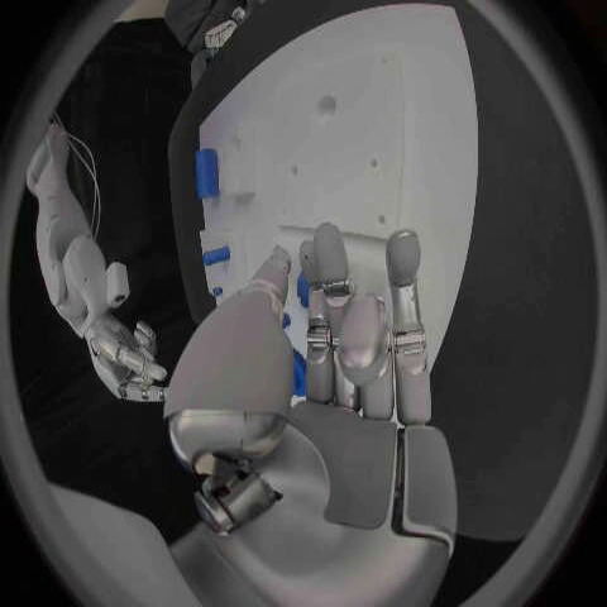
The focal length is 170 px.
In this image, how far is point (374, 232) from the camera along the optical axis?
4.26 inches

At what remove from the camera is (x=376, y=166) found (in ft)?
0.307

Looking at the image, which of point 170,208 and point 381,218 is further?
point 170,208

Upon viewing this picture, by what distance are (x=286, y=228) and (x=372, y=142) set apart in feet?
0.329

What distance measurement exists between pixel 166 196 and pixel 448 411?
821mm

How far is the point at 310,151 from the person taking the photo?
0.117 meters

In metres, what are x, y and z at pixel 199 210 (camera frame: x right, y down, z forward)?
(-0.230, -0.160, 0.303)

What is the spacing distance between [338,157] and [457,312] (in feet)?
0.405

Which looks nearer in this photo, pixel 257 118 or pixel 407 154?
pixel 407 154

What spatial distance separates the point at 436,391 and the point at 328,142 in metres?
0.187

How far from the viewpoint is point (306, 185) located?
129mm

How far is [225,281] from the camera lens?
0.264m

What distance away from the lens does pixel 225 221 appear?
0.233 metres

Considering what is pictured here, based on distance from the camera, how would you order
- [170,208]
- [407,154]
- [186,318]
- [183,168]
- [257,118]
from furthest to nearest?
[186,318] → [170,208] → [183,168] → [257,118] → [407,154]

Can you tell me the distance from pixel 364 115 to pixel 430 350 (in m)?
0.145

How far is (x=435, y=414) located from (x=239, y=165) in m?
0.280

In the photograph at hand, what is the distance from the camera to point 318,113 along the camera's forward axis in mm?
103

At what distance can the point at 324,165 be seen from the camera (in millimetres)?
114

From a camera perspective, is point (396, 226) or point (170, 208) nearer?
point (396, 226)

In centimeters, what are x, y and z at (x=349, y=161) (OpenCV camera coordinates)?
(2.9, -8.0, 10.2)

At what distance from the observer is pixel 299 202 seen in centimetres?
13.9

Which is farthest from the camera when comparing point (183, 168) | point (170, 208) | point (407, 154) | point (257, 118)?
point (170, 208)

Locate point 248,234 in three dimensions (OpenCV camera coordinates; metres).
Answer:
(-0.075, -0.071, 0.204)
